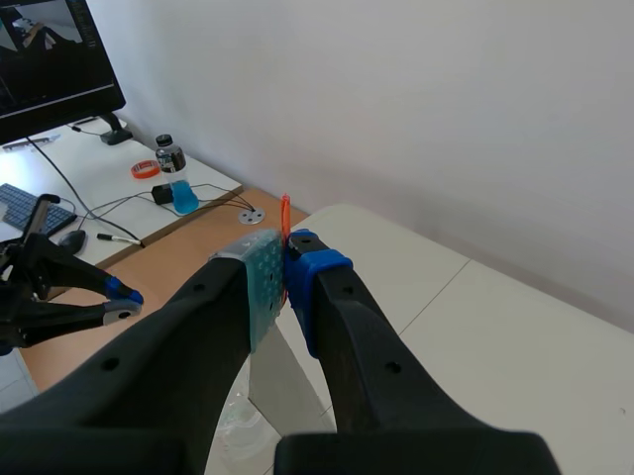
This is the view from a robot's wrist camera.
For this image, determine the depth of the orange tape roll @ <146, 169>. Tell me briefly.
Roughly 1.307 m from the viewpoint.

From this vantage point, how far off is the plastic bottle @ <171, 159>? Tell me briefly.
That's 1.008 m.

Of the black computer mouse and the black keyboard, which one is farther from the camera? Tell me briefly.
The black keyboard, I'd say.

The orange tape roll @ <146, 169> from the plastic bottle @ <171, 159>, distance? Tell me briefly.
Looks like 0.364 m.

